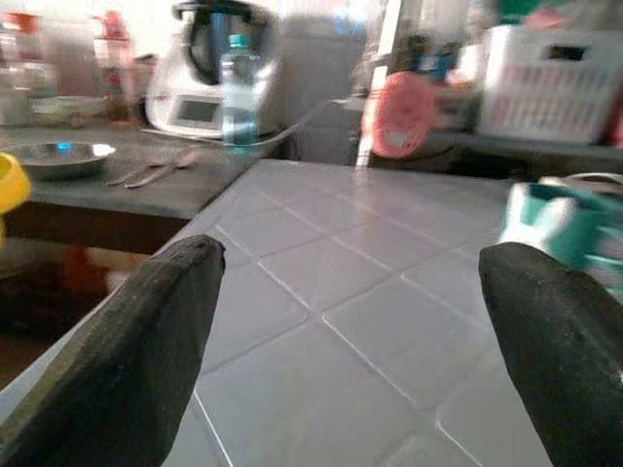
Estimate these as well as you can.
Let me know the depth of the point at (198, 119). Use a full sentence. The distance between the camera and the point at (198, 119) comes out to 89.2 centimetres.
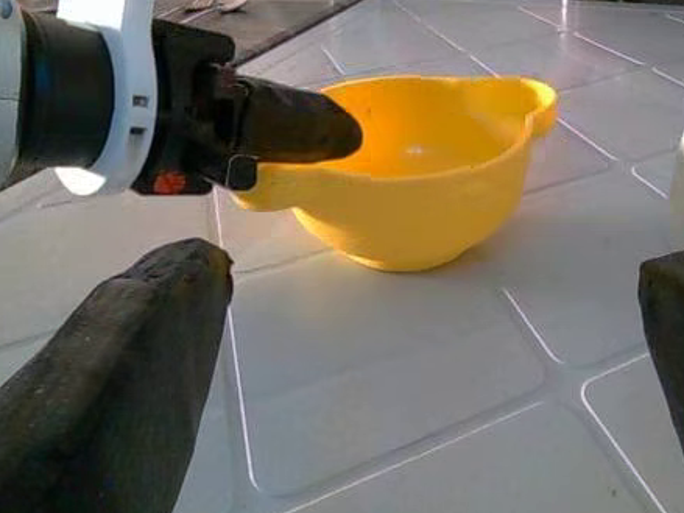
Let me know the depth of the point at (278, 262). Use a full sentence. The distance between the camera and the point at (278, 262) comes out to 28.1 centimetres.
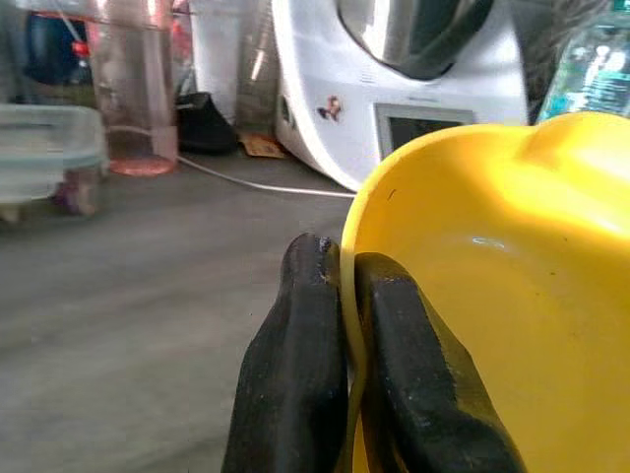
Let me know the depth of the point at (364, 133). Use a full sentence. The distance between the camera and the point at (364, 133) comes out to 39.6 centimetres.
